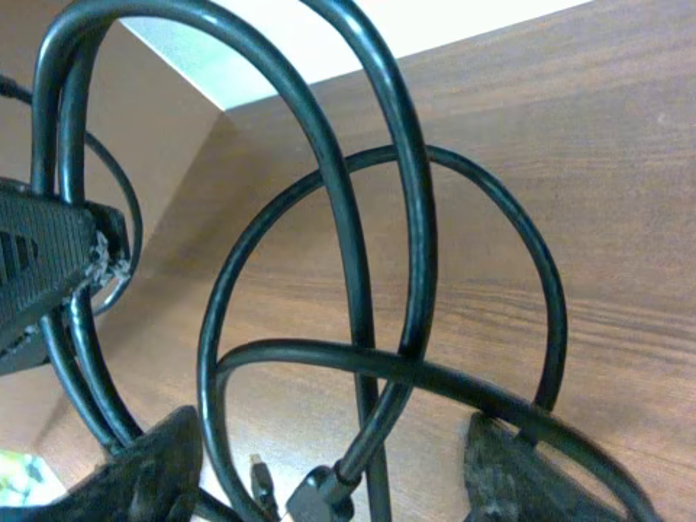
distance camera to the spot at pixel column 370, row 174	64.9 centimetres
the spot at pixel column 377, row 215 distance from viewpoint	59.8 centimetres
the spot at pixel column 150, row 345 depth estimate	78.6 centimetres
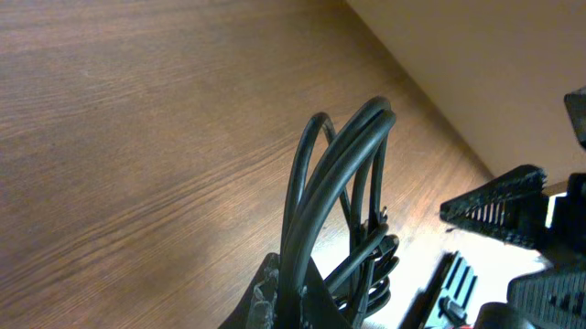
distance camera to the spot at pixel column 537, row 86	65.3 centimetres
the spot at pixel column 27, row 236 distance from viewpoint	28.0 centimetres
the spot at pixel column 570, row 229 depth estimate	21.1 centimetres
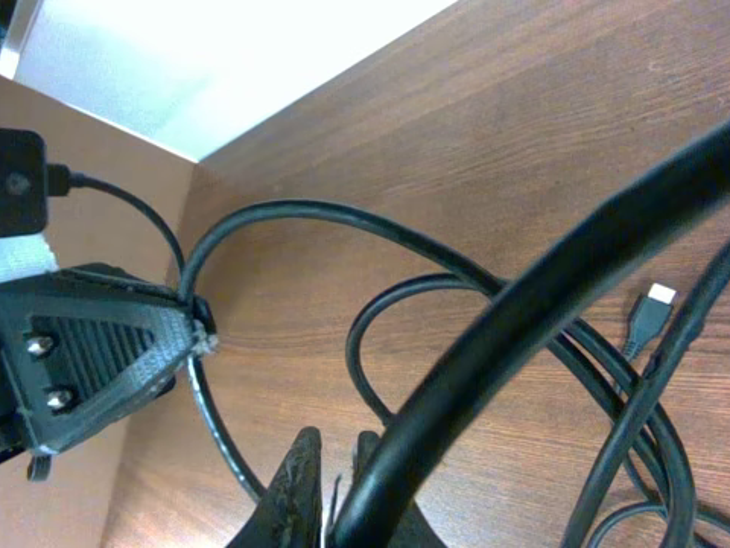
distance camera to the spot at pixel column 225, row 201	89.8 centimetres
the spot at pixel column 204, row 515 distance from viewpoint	65.4 centimetres
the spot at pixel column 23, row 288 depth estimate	17.3 centimetres
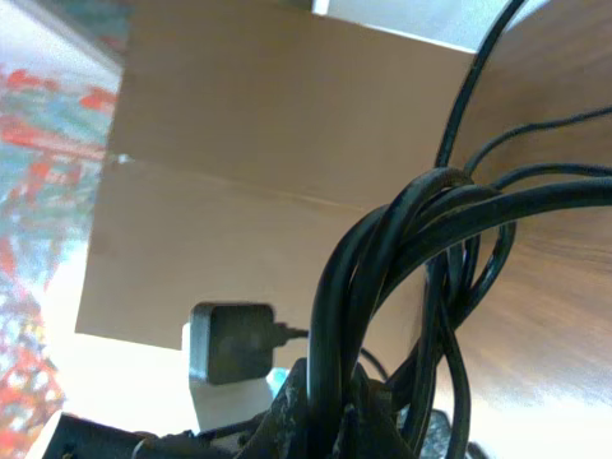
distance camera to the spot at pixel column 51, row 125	193.5 centimetres
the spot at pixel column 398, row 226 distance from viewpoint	9.5 centimetres
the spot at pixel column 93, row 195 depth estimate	197.1 centimetres
